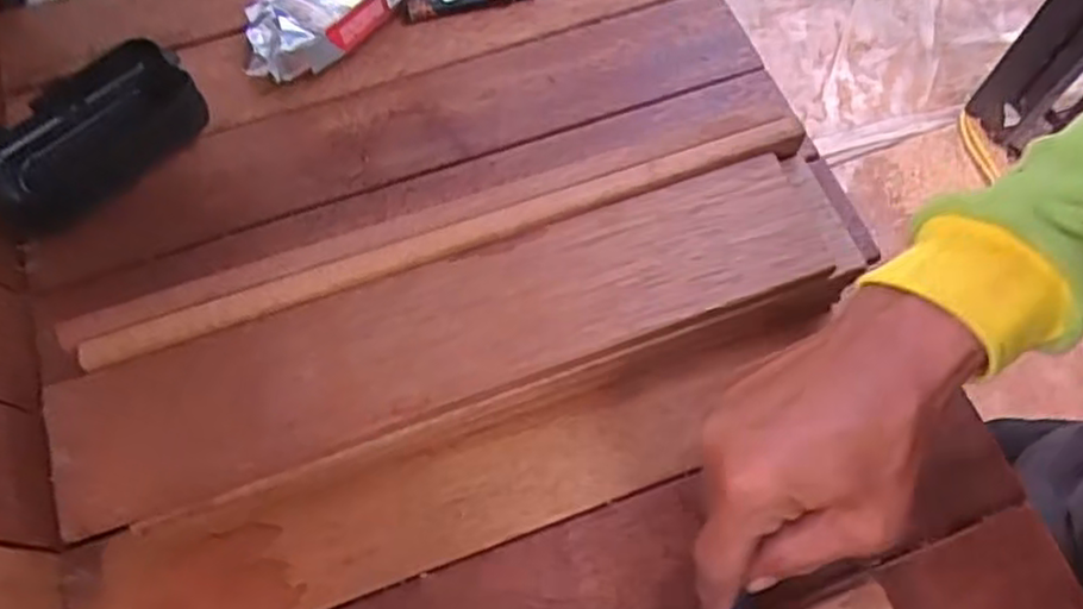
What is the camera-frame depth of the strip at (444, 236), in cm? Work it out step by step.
Opposite edges: (77, 360), (802, 130)
Actual size parallel to the image plane ≈ 33.5 cm
Apparent size = √((802 - 77)² + (360 - 130)²) = 761 px
Focal length ≈ 830 px
Distance from the camera = focal length × actual size / apparent size = 830 × 33.5 / 761 = 36.5 cm
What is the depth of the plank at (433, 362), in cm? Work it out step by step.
Opposite edges: (53, 465), (812, 219)
Actual size parallel to the image plane ≈ 34.1 cm
Apparent size = √((812 - 53)² + (465 - 219)²) = 798 px
Distance from the camera = focal length × actual size / apparent size = 830 × 34.1 / 798 = 35.5 cm
